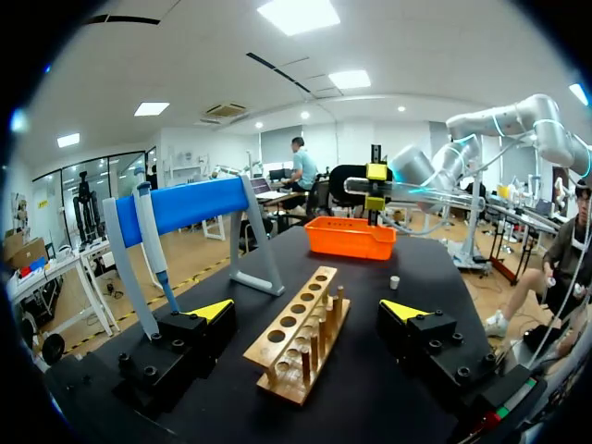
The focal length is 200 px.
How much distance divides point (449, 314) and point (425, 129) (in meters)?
5.464

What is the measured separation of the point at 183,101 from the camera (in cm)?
242.1

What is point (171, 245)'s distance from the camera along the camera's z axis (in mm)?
2953

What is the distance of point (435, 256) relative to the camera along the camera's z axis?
565 mm

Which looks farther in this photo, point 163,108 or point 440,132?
point 440,132

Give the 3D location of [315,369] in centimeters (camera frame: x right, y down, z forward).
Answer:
(1.4, 19.4, 22.7)

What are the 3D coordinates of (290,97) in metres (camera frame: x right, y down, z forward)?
(-0.302, -2.704, 3.288)

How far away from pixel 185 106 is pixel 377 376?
4332 mm

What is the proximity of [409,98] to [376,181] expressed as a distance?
397.3cm

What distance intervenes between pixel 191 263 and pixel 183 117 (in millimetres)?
3245

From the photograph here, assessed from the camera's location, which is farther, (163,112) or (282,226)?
(163,112)

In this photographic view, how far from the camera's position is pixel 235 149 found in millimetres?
5322

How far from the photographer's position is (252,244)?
150.0 centimetres

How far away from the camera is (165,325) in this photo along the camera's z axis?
0.194ft

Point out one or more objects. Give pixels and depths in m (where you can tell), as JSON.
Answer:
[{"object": "rack", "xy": [302, 337]}, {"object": "orange tray", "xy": [352, 235], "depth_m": 0.578}]

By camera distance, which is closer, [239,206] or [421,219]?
[239,206]

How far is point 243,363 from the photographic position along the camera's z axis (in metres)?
0.247

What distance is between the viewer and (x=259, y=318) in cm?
35.8
